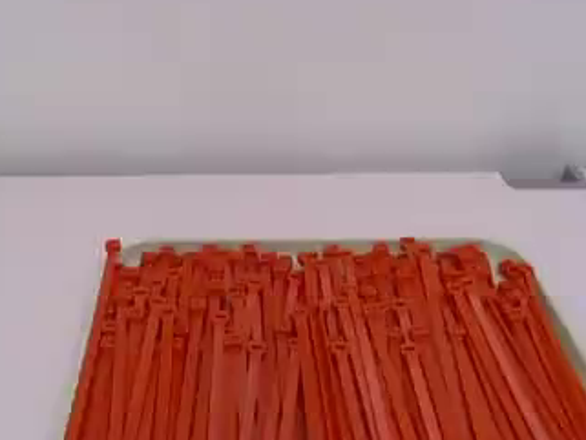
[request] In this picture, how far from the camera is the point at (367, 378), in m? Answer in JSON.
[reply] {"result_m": 0.351}
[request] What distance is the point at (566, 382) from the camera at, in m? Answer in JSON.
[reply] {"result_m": 0.363}
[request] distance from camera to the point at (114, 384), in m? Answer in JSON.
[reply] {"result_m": 0.343}
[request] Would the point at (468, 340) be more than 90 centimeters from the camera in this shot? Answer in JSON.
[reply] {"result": false}
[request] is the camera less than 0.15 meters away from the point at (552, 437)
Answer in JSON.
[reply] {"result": false}
